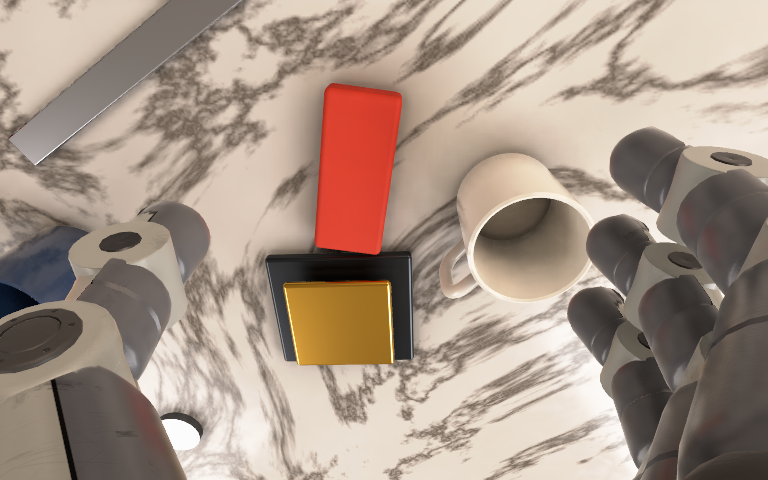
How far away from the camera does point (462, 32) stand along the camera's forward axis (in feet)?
1.126

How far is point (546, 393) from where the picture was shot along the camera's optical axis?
51.7cm

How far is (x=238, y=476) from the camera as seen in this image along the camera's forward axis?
60.5cm

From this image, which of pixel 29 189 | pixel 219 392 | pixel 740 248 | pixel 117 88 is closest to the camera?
pixel 740 248

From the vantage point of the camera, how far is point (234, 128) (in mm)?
383

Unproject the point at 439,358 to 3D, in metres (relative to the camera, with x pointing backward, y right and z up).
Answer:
(-0.497, 0.060, -0.129)

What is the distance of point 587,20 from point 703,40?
9.0cm

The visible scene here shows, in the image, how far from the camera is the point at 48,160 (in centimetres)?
40.2

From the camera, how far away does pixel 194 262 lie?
14.7 centimetres

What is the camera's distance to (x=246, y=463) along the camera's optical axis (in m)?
0.592

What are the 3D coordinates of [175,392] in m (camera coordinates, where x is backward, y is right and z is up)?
(-0.534, -0.244, -0.179)

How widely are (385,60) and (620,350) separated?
0.928 ft

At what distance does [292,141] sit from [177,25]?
11.8 cm

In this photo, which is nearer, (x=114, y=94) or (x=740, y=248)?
(x=740, y=248)

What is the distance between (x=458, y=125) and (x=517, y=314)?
20.6 cm

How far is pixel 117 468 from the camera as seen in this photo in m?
0.070

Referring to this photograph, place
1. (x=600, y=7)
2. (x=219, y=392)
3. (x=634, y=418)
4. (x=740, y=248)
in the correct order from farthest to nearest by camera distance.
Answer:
(x=219, y=392), (x=600, y=7), (x=634, y=418), (x=740, y=248)

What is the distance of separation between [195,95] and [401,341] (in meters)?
0.298

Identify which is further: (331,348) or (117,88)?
(331,348)

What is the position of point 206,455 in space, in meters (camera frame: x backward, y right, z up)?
(-0.586, -0.228, -0.277)

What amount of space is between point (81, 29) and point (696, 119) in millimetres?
489

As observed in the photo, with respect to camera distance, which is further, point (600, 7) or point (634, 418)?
point (600, 7)

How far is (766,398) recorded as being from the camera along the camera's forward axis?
50 millimetres
